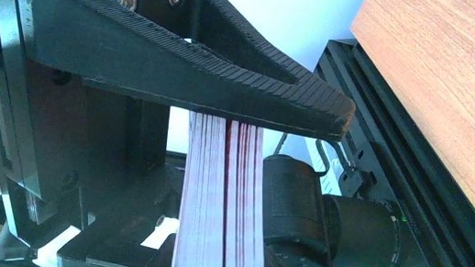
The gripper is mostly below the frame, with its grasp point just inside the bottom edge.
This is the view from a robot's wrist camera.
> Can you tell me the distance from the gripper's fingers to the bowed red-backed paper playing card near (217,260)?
40 millimetres
